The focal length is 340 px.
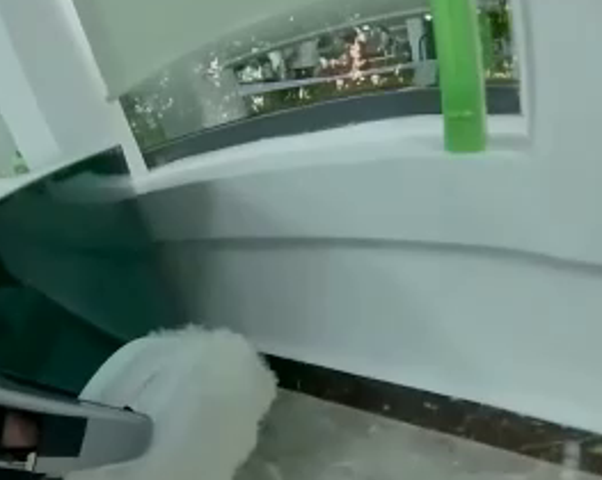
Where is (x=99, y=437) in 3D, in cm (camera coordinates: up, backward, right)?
(-8.8, -12.7, -9.6)

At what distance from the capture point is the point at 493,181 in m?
0.330

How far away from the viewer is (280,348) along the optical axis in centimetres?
62.1

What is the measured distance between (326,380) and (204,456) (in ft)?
1.439

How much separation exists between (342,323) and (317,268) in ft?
0.318

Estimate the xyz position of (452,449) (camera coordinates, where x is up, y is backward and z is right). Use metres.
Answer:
(-0.314, -0.463, 0.254)

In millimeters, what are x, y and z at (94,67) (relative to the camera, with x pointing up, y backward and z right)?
(416, -714, -435)

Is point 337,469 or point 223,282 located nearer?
point 337,469

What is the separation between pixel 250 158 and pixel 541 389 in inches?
19.72

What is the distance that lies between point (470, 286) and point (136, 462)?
1.304 feet

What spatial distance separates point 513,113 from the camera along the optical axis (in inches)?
19.62

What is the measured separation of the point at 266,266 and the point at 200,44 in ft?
1.334

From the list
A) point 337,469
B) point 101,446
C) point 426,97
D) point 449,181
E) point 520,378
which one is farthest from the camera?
point 426,97

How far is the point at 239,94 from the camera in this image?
2.468 feet

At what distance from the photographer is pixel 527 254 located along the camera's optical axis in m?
0.349

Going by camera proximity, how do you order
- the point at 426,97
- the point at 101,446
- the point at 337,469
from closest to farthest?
the point at 101,446, the point at 337,469, the point at 426,97

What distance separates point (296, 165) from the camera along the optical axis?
1.414 feet

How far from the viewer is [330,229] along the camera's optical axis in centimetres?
44.6

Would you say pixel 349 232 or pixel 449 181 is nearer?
pixel 449 181

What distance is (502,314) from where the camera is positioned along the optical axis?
15.46 inches

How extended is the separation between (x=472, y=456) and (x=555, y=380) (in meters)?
0.183

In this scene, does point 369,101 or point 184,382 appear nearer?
point 184,382

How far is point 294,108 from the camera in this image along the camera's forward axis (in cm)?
68.9
